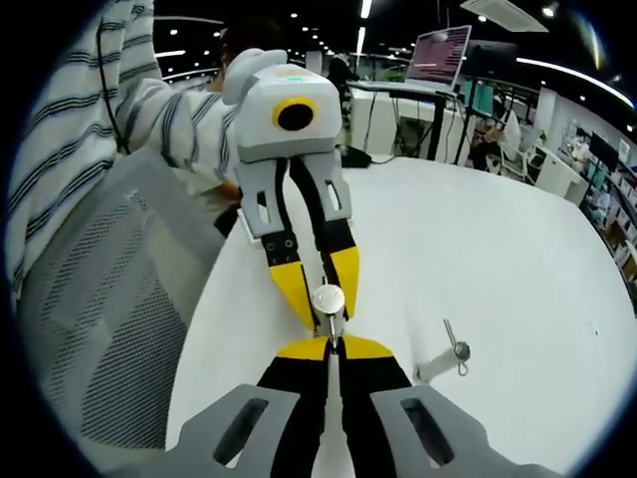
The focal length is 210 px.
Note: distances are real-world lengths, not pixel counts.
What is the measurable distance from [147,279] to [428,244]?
32.2 cm

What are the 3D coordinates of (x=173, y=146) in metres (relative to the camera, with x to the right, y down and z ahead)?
(-0.184, -0.116, 0.182)

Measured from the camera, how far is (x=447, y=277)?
204 millimetres

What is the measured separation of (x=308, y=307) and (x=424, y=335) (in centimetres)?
11.0

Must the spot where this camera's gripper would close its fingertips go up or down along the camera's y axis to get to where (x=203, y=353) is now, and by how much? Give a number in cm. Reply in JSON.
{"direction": "down", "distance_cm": 3.5}

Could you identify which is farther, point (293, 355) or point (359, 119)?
point (359, 119)

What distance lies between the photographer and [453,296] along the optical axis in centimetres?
18.7

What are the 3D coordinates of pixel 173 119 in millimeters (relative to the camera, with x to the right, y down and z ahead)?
(-176, -143, 160)

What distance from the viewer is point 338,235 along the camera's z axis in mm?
145

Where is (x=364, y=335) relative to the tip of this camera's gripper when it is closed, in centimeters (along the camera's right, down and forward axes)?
(2.6, 1.4, 3.9)

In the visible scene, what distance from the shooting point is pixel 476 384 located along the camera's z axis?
11.8 cm

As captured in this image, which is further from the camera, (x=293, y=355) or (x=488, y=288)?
(x=488, y=288)

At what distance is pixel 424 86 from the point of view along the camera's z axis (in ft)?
1.550

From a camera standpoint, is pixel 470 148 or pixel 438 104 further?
pixel 470 148

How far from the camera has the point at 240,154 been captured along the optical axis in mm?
132

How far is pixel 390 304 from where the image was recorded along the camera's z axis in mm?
185

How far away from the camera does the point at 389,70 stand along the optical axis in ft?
11.394

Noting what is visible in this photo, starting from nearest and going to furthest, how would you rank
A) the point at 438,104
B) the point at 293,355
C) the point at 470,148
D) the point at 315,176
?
the point at 293,355 → the point at 315,176 → the point at 438,104 → the point at 470,148

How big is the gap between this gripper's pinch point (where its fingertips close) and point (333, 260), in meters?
0.053

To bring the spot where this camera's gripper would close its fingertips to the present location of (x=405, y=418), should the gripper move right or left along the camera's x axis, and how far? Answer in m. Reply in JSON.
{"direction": "right", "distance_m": 0.018}

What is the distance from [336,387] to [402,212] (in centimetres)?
23.7

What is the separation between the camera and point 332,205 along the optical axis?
5.95 inches

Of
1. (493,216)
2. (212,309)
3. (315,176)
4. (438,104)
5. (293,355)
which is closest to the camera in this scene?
(293,355)

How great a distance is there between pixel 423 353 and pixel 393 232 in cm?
15.1

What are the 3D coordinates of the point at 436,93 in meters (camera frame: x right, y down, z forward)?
(0.268, -0.375, 0.376)

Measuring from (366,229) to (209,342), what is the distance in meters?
0.215

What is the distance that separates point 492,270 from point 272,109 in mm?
282
